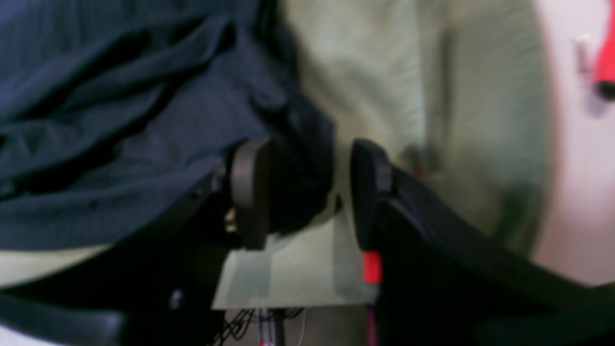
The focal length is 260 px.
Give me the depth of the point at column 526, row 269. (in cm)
~5.1 cm.

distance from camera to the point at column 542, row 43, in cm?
~12.6 cm.

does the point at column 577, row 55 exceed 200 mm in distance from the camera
No.

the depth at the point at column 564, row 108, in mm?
~132 mm.

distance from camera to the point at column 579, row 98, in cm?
~13.2 cm.

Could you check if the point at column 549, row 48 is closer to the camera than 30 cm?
Yes.

